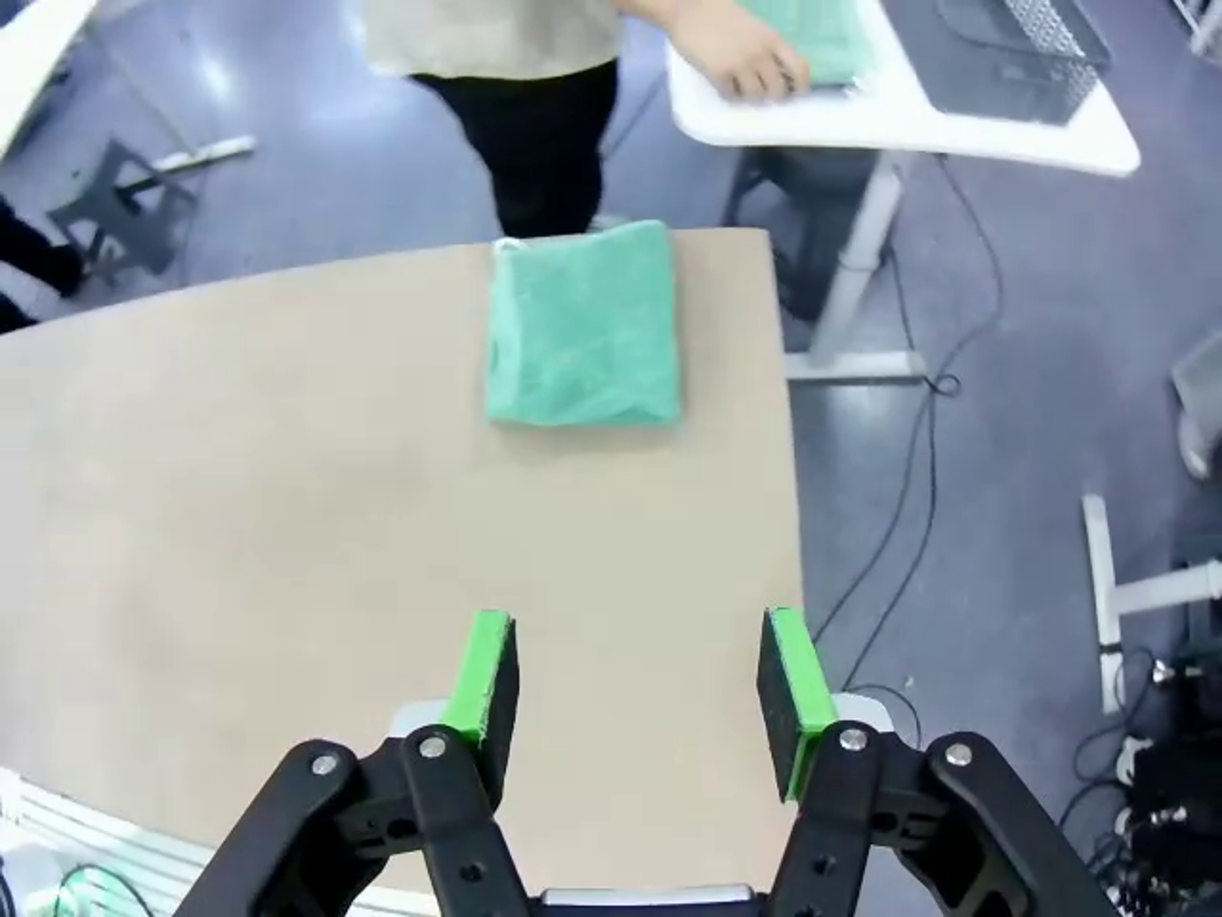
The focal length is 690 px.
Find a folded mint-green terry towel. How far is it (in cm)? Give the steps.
Pixel: (583, 325)
Endpoints: (488, 327), (676, 321)
Size in the image = sqrt((676 - 488)^2 + (327 - 321)^2) = 188 px
Actual size ≈ 16.7 cm
Depth = focal length * actual size / size in the image = 690 * 16.7 / 188 = 61.3 cm
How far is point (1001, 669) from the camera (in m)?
1.266
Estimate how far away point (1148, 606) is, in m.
1.073
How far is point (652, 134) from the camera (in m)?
1.760
